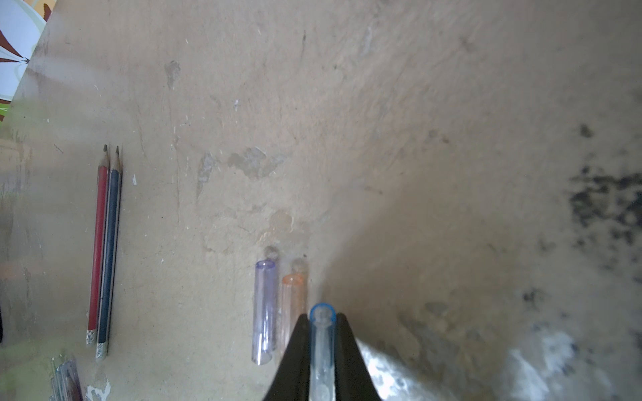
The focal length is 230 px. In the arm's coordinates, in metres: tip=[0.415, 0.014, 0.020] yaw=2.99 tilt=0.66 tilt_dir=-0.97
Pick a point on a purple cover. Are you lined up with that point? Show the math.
Purple cover: at (264, 312)
Spot straight below the gripper: (324, 325)
Offset right in the image ≈ -0.039 m
Offset up in the image ≈ -0.006 m (measured parallel to the ground, though from here the point appears above the landing spot)
Image right, in the arm's axes = (cos(yaw), sin(yaw)) = (cos(2.99), sin(2.99)) = (-0.989, 0.151)
Image up, in the arm's axes = (-sin(yaw), cos(yaw)) = (-0.151, -0.989)
Move = offset right × image right + offset up × image up = -0.039 × (-0.989, 0.151) + (-0.006) × (-0.151, -0.989) = (0.039, 0.000) m
Target = tip + move = (0.415, 0.014) + (0.039, 0.000) = (0.454, 0.014) m
Length of the move = √(0.039² + 0.000²) = 0.039 m
Lined up (within 0.02 m)? 0.039 ≥ 0.02, so no
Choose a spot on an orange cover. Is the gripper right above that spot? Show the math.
Orange cover: at (293, 302)
Spot straight below the gripper: (324, 325)
Offset right in the image ≈ -0.018 m
Offset up in the image ≈ 0.004 m
Image right, in the arm's axes = (cos(yaw), sin(yaw)) = (cos(2.99), sin(2.99)) = (-0.989, 0.151)
Image up, in the arm's axes = (-sin(yaw), cos(yaw)) = (-0.151, -0.989)
Move = offset right × image right + offset up × image up = -0.018 × (-0.989, 0.151) + 0.004 × (-0.151, -0.989) = (0.017, -0.007) m
Target = tip + move = (0.415, 0.014) + (0.017, -0.007) = (0.432, 0.007) m
Length of the move = √(0.017² + (-0.007)²) = 0.018 m
Lined up (within 0.02 m)? 0.018 < 0.02, so yes
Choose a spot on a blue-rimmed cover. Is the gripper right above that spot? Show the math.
Blue-rimmed cover: at (323, 348)
Spot straight below the gripper: (324, 325)
Offset right in the image ≈ -0.001 m
Offset up in the image ≈ -0.010 m
Image right, in the arm's axes = (cos(yaw), sin(yaw)) = (cos(2.99), sin(2.99)) = (-0.989, 0.151)
Image up, in the arm's axes = (-sin(yaw), cos(yaw)) = (-0.151, -0.989)
Move = offset right × image right + offset up × image up = -0.001 × (-0.989, 0.151) + (-0.010) × (-0.151, -0.989) = (0.002, 0.010) m
Target = tip + move = (0.415, 0.014) + (0.002, 0.010) = (0.417, 0.024) m
Length of the move = √(0.002² + 0.010²) = 0.010 m
Lined up (within 0.02 m)? 0.010 < 0.02, so yes
